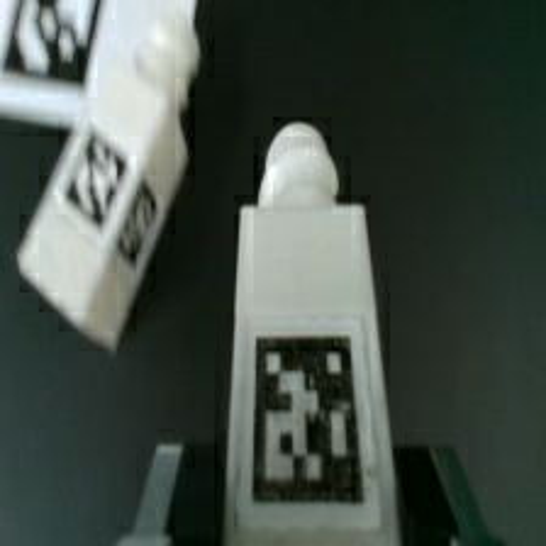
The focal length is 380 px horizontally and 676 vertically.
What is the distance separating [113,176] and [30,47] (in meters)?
0.095

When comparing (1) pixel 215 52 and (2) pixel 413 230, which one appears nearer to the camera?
(2) pixel 413 230

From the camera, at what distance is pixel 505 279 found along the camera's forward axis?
0.566 ft

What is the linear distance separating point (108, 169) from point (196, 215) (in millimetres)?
42

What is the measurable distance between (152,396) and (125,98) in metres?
0.072

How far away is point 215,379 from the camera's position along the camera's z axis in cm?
16.8

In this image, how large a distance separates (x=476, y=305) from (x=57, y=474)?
18.5 centimetres

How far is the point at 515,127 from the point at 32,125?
9.38 inches

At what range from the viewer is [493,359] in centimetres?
16.6

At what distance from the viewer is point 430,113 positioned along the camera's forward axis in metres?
0.189

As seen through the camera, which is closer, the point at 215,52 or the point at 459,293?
the point at 459,293

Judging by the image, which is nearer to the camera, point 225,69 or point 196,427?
point 196,427

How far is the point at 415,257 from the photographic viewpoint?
0.576 ft

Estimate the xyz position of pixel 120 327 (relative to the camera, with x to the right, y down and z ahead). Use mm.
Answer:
(-68, 14, 167)

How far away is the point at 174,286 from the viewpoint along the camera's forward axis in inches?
6.96

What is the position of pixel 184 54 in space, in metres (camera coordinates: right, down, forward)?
(-0.041, -0.054, 0.172)

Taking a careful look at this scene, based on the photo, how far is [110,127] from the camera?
15.6cm

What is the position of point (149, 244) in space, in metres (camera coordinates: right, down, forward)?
(-0.056, -0.006, 0.171)

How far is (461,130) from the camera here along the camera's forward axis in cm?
18.7

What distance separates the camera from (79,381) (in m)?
0.170
